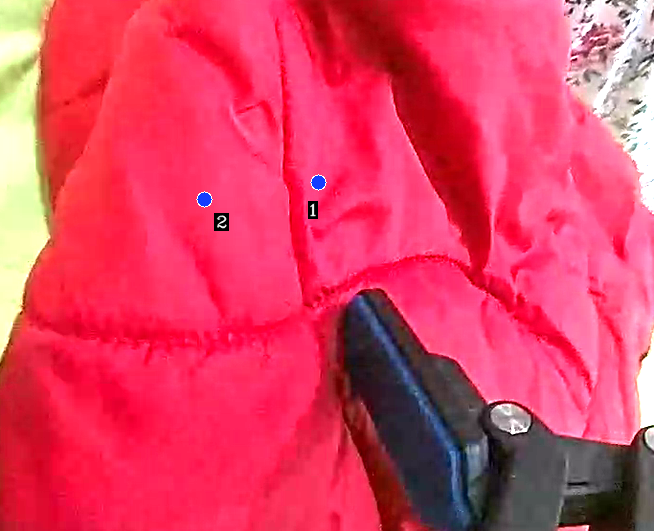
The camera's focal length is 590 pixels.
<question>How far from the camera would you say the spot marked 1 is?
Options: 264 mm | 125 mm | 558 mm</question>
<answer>125 mm</answer>
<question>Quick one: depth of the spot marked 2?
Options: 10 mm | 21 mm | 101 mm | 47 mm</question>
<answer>101 mm</answer>
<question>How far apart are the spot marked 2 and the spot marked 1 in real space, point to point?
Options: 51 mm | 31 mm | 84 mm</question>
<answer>31 mm</answer>
